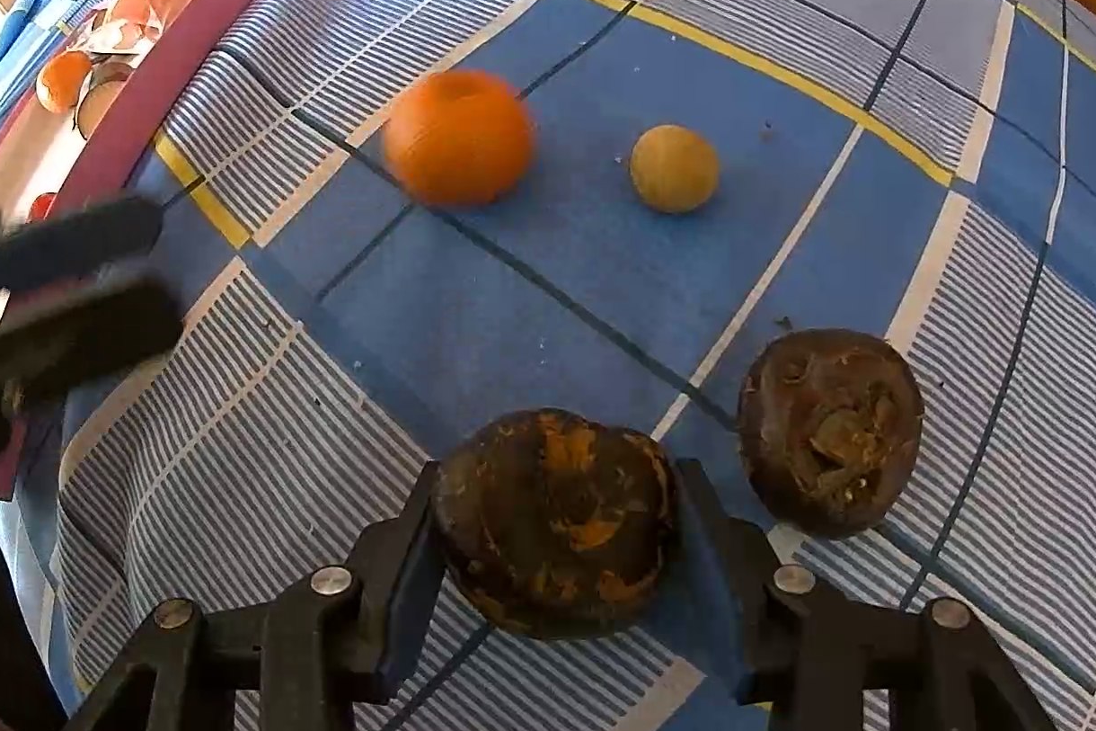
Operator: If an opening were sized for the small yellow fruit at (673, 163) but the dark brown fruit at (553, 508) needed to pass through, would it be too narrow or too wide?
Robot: too narrow
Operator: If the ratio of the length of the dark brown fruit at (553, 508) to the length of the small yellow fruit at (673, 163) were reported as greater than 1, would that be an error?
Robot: no
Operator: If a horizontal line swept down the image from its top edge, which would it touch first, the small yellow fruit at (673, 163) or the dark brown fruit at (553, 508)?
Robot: the small yellow fruit
